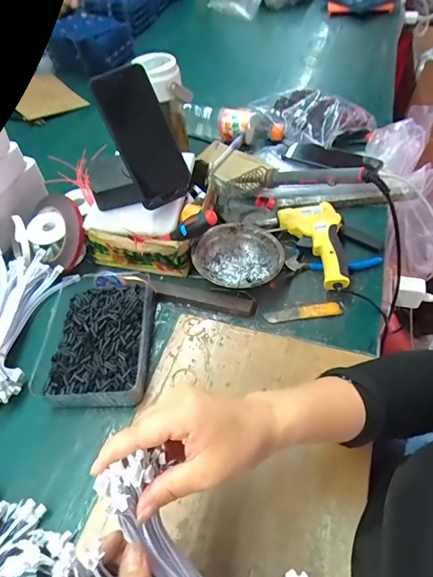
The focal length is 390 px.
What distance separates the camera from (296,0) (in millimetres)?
1524

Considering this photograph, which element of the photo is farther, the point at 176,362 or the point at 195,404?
the point at 176,362

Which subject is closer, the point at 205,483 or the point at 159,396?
the point at 205,483

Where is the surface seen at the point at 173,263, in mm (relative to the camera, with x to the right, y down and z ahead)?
(-62, -37, 564)

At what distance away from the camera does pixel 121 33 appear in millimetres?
1162

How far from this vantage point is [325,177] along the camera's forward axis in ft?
1.601

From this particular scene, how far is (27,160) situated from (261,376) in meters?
0.524

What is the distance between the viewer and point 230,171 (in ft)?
2.388

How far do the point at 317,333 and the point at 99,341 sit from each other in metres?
0.285

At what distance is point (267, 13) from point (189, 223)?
128.3cm

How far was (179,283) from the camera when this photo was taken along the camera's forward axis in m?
0.566

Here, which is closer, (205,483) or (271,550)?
(205,483)

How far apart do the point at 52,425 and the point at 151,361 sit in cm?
13.6

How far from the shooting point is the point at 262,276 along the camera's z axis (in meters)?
0.555

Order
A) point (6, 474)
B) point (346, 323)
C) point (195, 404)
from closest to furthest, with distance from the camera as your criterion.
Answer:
point (195, 404), point (6, 474), point (346, 323)

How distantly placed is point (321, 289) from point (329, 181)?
0.150 meters

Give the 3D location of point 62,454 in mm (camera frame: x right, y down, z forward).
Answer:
(-175, 188, 438)

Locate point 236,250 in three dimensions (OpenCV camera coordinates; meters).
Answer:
(0.031, -0.060, 0.611)

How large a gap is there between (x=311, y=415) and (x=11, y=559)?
1.013 feet

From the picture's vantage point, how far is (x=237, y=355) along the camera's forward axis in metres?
0.497

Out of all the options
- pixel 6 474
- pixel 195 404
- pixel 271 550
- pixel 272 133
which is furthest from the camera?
pixel 272 133

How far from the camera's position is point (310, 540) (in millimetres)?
365

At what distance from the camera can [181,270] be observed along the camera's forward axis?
0.580 m
